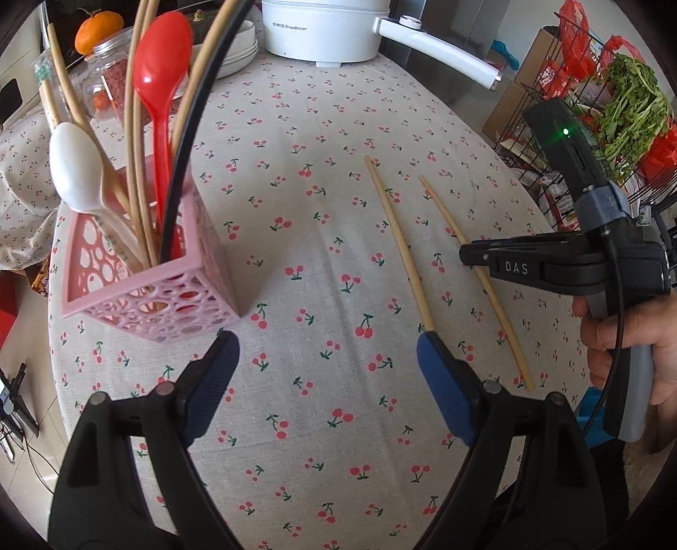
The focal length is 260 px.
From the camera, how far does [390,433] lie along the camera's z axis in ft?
0.486

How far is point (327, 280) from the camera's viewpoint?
19.3 cm

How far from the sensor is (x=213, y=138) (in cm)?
24.6

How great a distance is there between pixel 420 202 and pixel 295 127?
162 mm

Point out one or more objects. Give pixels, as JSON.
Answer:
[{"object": "pink holder", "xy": [140, 292]}]

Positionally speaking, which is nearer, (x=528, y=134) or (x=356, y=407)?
(x=356, y=407)

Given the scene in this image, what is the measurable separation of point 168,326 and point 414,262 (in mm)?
187

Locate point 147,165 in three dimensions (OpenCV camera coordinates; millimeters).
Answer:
(-94, -53, 104)

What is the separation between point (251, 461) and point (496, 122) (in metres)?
1.239

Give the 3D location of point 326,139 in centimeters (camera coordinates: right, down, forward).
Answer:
(0.0, -13.8, 26.1)

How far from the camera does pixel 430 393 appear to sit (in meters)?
0.161

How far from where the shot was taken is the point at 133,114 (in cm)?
7.6

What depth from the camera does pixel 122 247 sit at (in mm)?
115

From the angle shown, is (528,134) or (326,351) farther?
(528,134)

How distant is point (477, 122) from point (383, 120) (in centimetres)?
96.5

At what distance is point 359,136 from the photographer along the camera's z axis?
270 millimetres

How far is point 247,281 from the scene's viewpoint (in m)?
0.186

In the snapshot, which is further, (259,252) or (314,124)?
(314,124)
